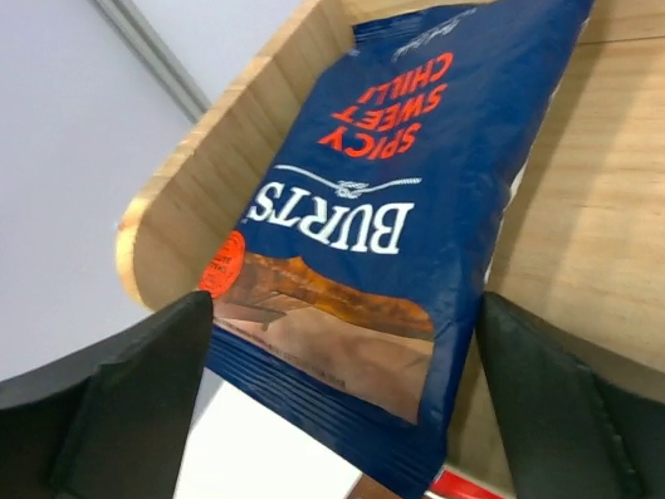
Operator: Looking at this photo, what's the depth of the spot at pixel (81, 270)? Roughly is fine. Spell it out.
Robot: Sixty-three centimetres
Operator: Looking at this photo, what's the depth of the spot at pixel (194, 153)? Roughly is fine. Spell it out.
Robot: Twenty-two centimetres
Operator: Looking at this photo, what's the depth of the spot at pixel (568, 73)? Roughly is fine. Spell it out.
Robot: Twenty-one centimetres
